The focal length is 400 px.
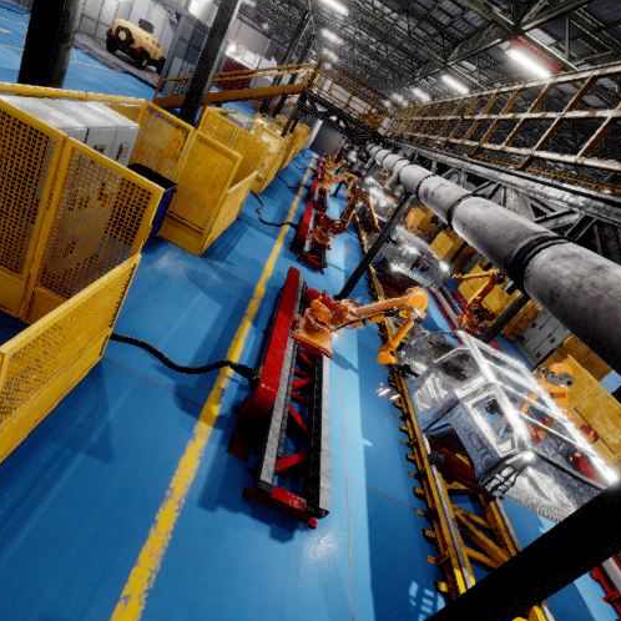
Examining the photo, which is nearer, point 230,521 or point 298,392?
point 230,521

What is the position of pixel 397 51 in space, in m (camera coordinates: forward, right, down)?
(26.34, 5.58, -16.89)

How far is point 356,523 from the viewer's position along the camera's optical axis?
4793 mm

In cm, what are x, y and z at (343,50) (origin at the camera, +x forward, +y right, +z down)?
(3660, 292, -2377)

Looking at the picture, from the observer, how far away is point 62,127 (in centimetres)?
392

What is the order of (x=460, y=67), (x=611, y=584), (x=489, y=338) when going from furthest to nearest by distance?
(x=460, y=67) > (x=489, y=338) > (x=611, y=584)

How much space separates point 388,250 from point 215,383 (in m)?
8.56

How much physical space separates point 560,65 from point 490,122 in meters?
20.5

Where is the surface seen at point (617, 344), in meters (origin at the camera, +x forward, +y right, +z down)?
(2.18, 1.60, 0.18)

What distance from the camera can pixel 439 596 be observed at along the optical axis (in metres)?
4.59

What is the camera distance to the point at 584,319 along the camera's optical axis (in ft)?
8.07

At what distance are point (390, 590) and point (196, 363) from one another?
3540 millimetres

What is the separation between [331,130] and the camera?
47.1 metres

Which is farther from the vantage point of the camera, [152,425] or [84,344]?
[152,425]

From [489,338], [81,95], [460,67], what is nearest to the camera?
[81,95]

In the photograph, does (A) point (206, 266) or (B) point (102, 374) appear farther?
(A) point (206, 266)

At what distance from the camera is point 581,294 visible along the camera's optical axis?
8.29 ft

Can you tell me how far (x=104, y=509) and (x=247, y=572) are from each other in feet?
4.62

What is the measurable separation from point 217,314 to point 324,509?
3.78 m

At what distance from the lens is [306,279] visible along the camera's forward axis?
1056 centimetres

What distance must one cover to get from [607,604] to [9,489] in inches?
315

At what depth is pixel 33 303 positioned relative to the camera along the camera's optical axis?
174 inches

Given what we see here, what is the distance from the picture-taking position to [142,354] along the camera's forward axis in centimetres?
512
